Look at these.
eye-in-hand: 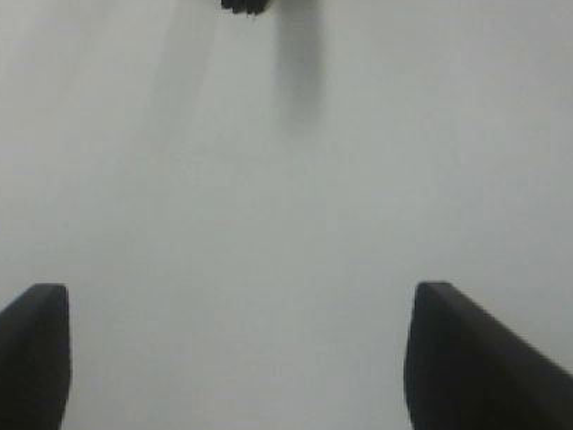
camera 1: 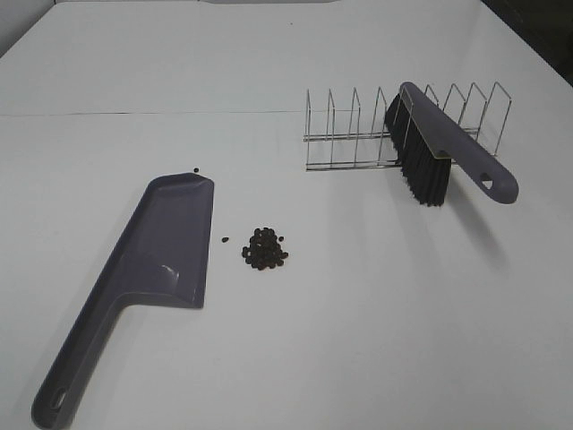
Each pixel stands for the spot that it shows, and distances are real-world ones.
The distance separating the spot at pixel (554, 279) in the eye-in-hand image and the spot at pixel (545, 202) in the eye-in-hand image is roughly 2.0 in.
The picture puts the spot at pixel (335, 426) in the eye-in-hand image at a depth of 13.5 in.
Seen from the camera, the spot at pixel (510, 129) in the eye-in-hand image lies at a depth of 17.6 in.
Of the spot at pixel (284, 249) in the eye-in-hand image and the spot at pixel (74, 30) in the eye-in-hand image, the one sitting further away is the spot at pixel (74, 30) in the eye-in-hand image.
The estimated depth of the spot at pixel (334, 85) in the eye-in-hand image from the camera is 18.3 in.
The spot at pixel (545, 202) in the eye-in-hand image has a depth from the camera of 16.4 in.
